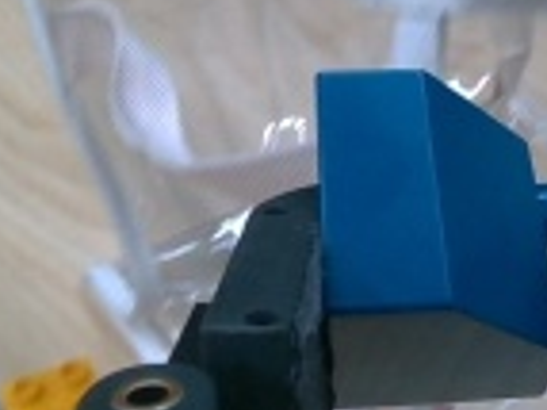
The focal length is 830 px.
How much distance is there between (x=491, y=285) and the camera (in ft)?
0.300

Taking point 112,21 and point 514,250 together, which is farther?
point 112,21

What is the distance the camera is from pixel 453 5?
153 millimetres

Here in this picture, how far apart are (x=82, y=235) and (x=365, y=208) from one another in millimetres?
306

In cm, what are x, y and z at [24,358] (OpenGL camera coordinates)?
(-9.3, -5.9, -33.6)

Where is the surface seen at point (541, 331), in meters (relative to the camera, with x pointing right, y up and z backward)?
(0.032, -0.015, -0.095)

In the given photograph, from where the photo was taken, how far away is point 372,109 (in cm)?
9.6

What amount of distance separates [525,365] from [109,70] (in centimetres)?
20.6

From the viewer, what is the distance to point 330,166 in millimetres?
94

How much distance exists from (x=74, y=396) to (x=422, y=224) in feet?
0.772

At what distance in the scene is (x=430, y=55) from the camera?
158 mm

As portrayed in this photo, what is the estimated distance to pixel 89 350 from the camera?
0.338m

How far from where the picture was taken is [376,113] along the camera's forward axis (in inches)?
3.78

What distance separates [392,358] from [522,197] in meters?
0.029

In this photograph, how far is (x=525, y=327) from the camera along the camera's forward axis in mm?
93

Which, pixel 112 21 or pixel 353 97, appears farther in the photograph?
pixel 112 21

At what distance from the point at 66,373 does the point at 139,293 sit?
3.7cm

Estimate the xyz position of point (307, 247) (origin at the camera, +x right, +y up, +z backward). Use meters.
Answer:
(0.004, -0.004, -0.088)

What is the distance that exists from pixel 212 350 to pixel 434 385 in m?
0.042

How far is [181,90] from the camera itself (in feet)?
0.914
